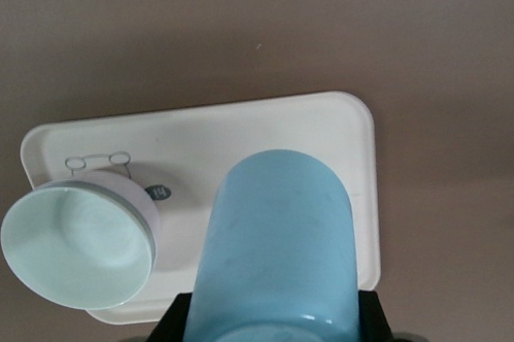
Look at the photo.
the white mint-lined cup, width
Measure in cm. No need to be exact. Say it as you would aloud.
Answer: twelve centimetres
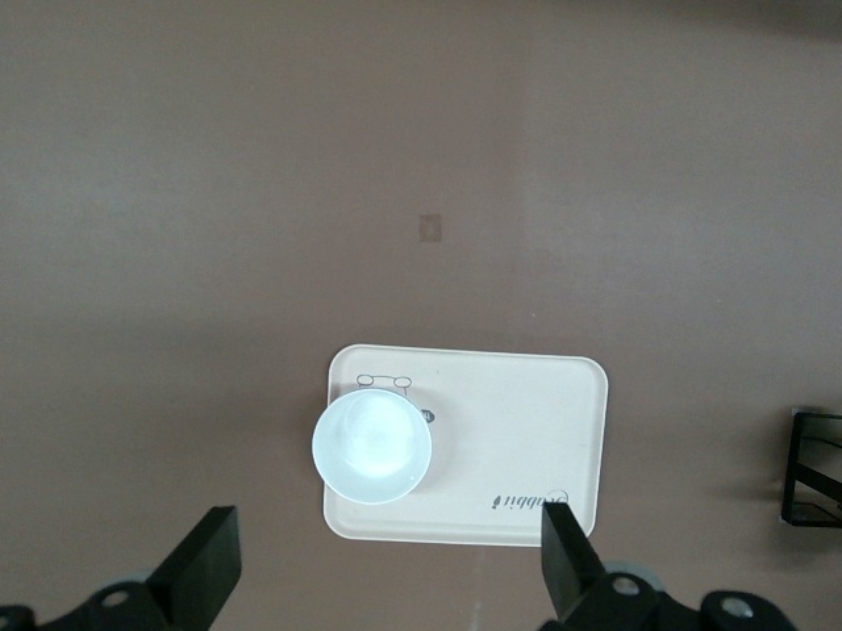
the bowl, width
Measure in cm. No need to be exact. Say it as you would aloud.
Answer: twelve centimetres
